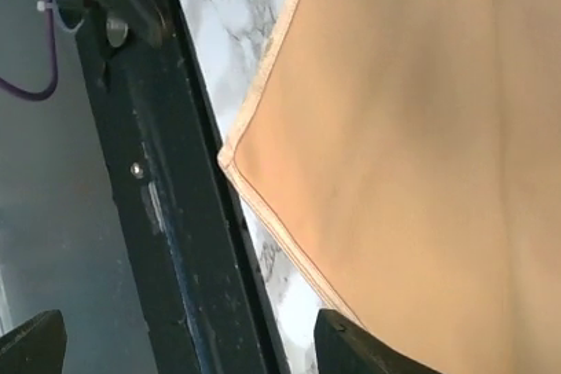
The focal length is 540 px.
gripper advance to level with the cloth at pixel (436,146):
8.2 centimetres
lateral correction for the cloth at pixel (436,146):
Right 9.4 centimetres
